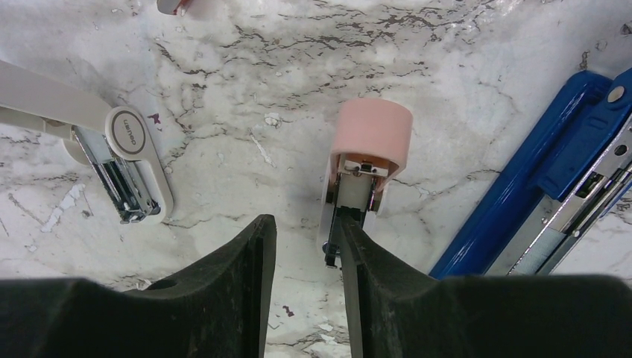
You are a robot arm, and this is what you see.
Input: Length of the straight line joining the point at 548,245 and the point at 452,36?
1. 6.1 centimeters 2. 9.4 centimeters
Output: 2.
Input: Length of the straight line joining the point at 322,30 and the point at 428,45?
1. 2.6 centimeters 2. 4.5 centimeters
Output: 2.
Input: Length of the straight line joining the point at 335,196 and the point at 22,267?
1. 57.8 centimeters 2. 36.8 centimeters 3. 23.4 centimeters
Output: 3.
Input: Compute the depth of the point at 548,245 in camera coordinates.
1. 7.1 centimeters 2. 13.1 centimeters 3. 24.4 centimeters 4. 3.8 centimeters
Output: 2.
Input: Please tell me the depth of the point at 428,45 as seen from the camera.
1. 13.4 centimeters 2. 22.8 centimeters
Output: 1.
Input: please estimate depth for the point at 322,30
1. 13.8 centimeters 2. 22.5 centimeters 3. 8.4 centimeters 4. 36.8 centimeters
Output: 1.
